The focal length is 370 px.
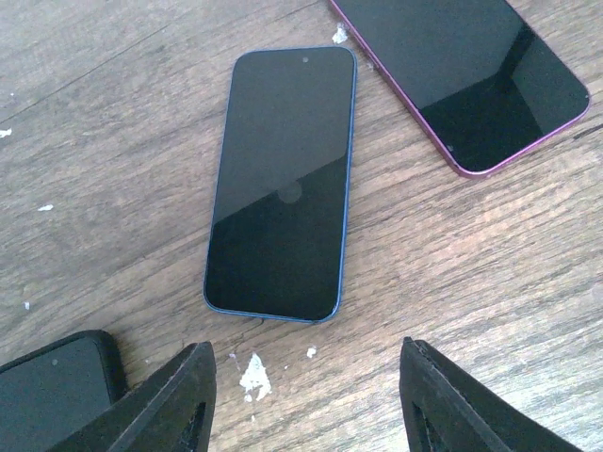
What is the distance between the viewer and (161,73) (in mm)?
233

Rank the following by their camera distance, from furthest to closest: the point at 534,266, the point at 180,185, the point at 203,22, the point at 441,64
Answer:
the point at 203,22
the point at 180,185
the point at 441,64
the point at 534,266

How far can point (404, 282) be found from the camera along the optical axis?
0.18 meters

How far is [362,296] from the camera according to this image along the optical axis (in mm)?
181

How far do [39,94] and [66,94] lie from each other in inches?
0.88

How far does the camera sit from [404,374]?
0.09m

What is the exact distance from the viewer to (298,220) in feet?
0.61

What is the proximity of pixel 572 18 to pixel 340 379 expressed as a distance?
8.58 inches

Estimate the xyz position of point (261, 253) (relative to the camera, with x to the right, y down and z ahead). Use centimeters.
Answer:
(-2.2, 1.2, 18.7)

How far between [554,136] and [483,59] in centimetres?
5.2

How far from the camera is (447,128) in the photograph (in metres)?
0.18

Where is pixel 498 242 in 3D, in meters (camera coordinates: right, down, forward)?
(0.092, 0.006, 0.174)

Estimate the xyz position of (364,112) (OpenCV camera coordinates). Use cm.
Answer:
(3.2, -6.4, 20.1)

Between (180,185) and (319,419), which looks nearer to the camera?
(319,419)

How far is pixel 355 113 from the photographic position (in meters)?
0.20

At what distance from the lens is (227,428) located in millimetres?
179

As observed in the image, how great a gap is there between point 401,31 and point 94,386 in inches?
9.62

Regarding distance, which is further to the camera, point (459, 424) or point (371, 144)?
point (371, 144)

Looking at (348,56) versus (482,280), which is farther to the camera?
(348,56)

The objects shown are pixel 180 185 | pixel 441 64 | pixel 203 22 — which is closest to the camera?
pixel 441 64

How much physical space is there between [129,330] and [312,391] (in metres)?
0.10

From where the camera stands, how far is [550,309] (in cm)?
16.4

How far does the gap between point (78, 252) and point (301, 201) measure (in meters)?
0.14
